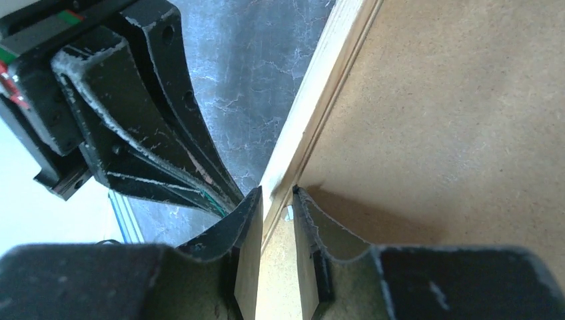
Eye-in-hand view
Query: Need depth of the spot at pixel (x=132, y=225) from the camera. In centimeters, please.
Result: About 44.1 cm
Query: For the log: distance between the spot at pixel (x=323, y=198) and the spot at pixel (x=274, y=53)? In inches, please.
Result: About 3.9 in
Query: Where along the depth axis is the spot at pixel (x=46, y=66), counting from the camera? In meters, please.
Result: About 0.087 m
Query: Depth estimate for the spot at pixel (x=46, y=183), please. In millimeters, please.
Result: About 138 mm
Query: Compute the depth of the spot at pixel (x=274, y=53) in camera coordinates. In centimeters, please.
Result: About 18.2 cm
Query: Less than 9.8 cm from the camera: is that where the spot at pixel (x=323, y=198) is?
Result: No
